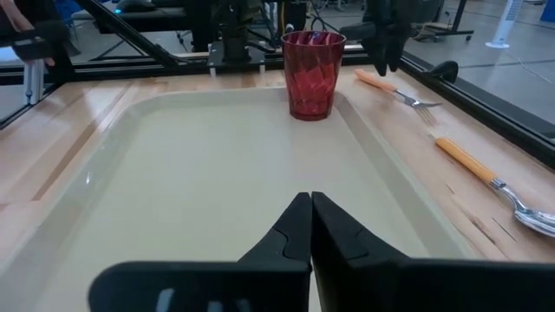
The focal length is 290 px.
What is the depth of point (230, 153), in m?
0.372
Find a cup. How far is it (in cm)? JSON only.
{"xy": [313, 48], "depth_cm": 37.4}
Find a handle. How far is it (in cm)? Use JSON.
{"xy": [484, 173], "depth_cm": 31.2}
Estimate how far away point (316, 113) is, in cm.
43.2
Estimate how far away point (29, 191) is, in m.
0.307
